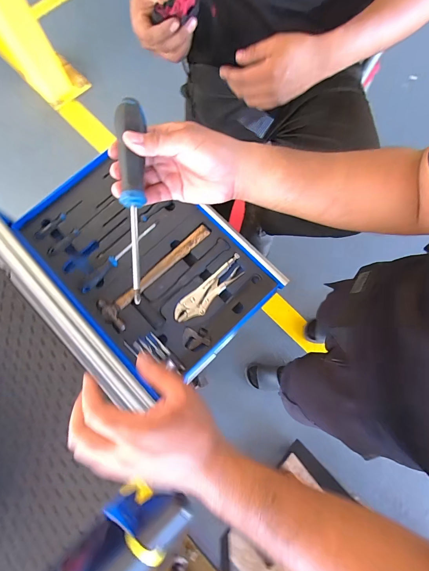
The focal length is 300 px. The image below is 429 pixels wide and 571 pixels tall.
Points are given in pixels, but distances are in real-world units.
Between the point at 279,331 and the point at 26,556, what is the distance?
3.814 ft

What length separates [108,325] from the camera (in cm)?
74.4

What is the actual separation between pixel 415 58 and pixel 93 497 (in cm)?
144.6

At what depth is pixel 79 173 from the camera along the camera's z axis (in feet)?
2.787

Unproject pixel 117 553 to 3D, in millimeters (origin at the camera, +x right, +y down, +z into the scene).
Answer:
(-134, 373, 421)

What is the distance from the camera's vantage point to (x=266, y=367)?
4.329 ft

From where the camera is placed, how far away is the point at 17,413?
15.35 inches

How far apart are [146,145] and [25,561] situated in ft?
1.574

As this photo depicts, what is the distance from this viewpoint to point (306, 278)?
4.336 ft

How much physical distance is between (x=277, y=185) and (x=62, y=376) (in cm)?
36.7

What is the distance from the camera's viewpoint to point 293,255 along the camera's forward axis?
1273mm

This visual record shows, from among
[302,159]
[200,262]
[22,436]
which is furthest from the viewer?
[200,262]

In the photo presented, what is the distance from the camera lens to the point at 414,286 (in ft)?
1.210

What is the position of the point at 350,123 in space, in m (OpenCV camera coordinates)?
(0.261, -0.312, 0.582)

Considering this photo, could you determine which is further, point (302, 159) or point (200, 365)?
point (200, 365)

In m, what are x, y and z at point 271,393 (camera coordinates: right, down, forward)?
(0.245, 0.468, 1.307)

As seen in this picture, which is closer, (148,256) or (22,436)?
(22,436)

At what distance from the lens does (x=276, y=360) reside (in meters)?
1.354

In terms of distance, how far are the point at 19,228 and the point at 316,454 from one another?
1327mm

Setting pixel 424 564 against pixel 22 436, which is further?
pixel 22 436

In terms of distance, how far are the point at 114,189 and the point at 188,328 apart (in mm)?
462

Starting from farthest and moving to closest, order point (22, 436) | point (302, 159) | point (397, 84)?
point (397, 84) > point (22, 436) > point (302, 159)

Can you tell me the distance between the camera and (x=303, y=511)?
0.856ft
